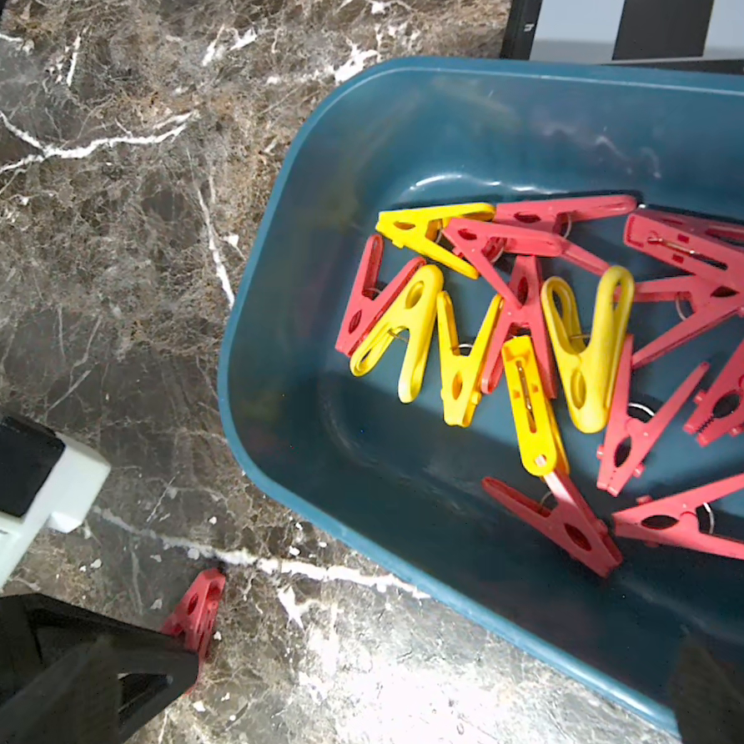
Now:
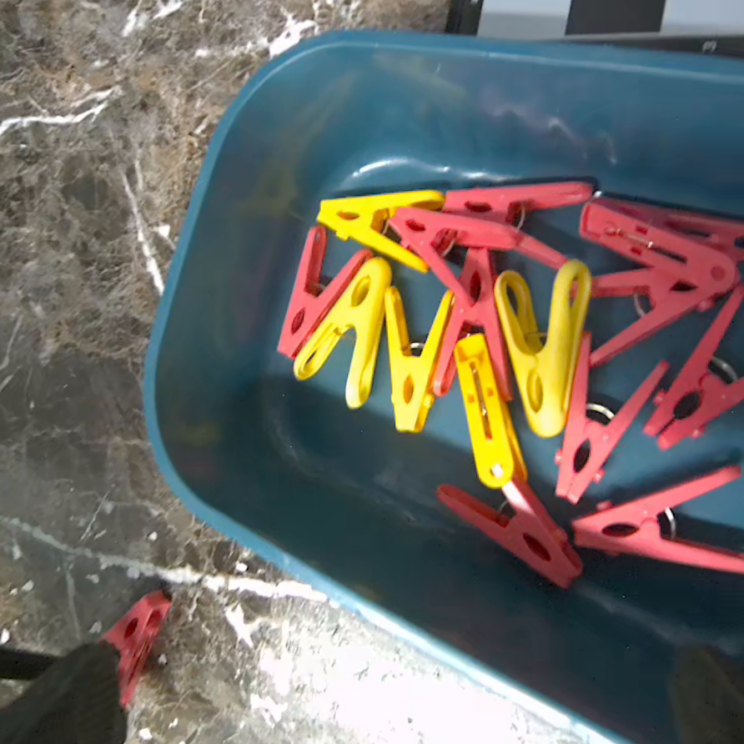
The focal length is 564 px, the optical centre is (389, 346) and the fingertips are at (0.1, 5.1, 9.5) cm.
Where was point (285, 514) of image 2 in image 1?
[343, 495]
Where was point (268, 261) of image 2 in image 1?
[329, 267]
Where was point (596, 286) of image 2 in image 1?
[638, 291]
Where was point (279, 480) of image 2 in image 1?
[337, 466]
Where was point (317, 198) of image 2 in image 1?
[376, 209]
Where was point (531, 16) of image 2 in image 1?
[580, 42]
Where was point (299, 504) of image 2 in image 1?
[355, 487]
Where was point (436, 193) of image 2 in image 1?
[487, 206]
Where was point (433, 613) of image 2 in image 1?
[480, 589]
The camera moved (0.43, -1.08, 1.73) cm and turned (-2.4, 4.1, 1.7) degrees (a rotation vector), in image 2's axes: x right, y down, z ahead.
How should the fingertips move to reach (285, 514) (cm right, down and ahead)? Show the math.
Same point in image 1: (343, 495)
Lens distortion: small
Corrected for the turn = (343, 495) rotated by (2.4, -4.1, -1.7) degrees = (307, 473)
Parallax in y = 473 - 514 = -41 px
Pixels from centre = 473 - 346 = 127 px
Depth = (focal length * move down - pixels from centre * move ahead) / parallax = (564 * (-1.08) - 127 * 1.73) / (-41) = (-609.12 - 219.71) / (-41) = -828.83 / (-41) = 20.2 cm
Right of the camera ~ -3.7 cm
Down from the camera ~ 5.6 cm
Offset = (right, down, depth) - fingertips = (-3.7, 5.6, 20.2) - (0.1, 5.1, 9.5) = (-3.8, 0.5, 10.7) cm
Between the fingers? no
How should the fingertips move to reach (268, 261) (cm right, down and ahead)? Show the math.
Same point in image 1: (329, 267)
Lens distortion: small
Corrected for the turn = (329, 267) rotated by (2.4, -4.1, -1.7) degrees = (285, 244)
Parallax in x = 285 - 268 = 17 px
Pixels from centre = 285 - 389 = -104 px
Depth = (focal length * move right - pixels from centre * move ahead) / parallax = (564 * 0.43 - (-104) * 1.73) / 17 = (242.52 - (-179.92)) / 17 = 422.44 / 17 = 24.8 cm
Right of the camera ~ -5.4 cm
Down from the camera ~ -3.5 cm
Offset = (right, down, depth) - fingertips = (-5.4, -3.5, 24.8) - (0.1, 5.1, 9.5) = (-5.5, -8.6, 15.3) cm
Between the fingers? no
